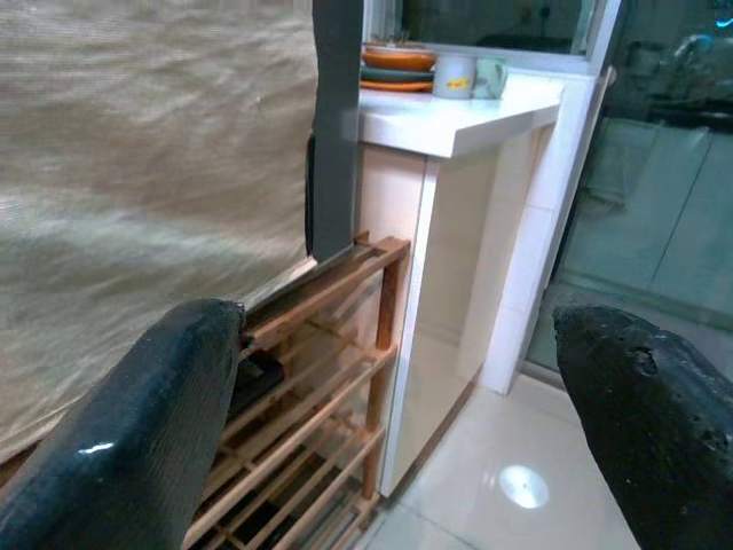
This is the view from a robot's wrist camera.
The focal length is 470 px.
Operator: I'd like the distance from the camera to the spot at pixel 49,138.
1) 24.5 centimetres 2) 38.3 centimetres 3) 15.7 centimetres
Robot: 1)
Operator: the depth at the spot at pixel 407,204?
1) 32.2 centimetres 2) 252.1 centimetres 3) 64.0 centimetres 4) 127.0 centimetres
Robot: 3)
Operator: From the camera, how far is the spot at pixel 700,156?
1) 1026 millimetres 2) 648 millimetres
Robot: 1)
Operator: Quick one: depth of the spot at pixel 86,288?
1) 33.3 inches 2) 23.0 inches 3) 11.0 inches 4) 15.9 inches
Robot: 3)
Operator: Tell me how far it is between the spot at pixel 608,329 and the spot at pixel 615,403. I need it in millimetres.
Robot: 13 millimetres
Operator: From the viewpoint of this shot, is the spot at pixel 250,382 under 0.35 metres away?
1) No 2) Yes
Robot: 1)
